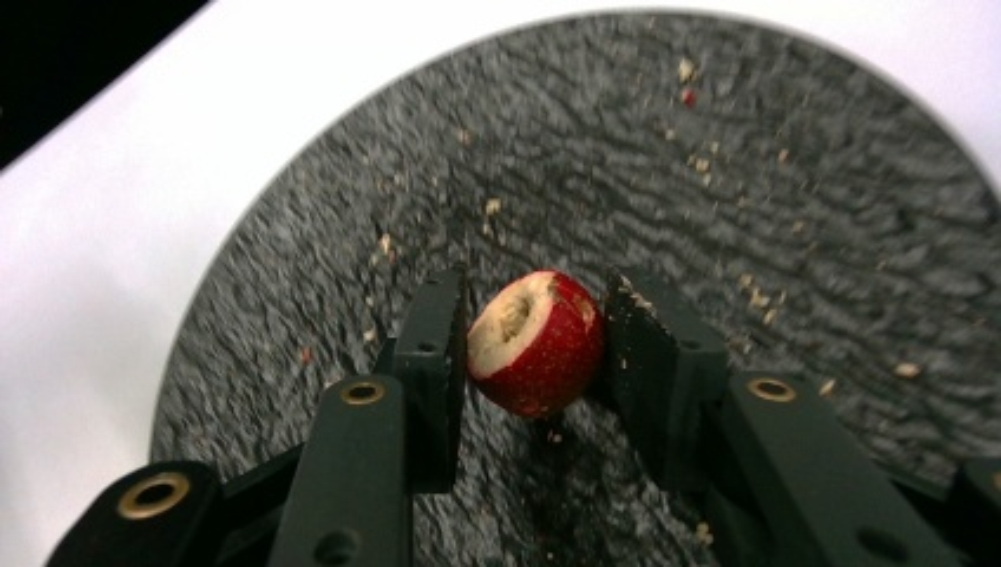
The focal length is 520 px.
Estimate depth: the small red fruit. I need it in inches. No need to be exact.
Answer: 3 inches
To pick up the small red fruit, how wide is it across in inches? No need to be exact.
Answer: 1 inch
